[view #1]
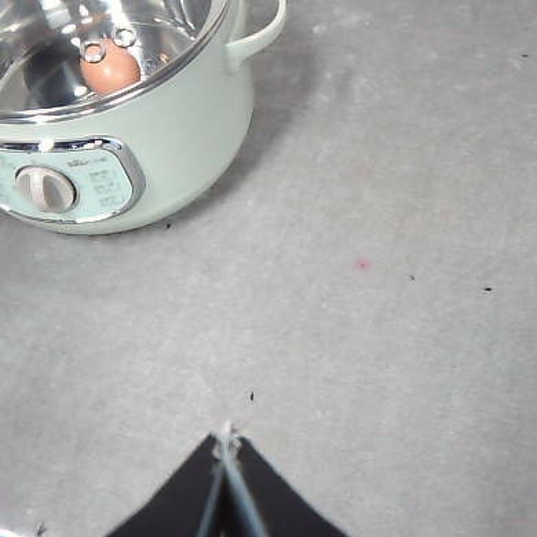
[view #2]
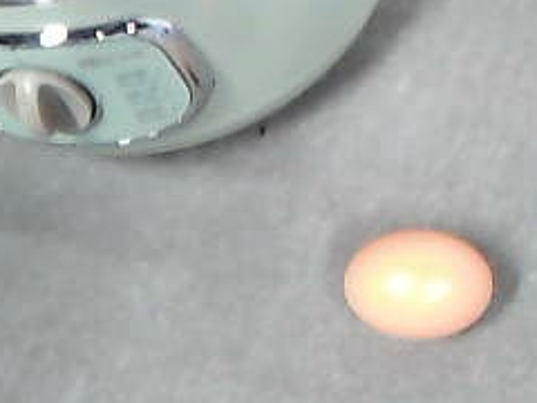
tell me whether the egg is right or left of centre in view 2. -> Right
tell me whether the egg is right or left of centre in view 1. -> Left
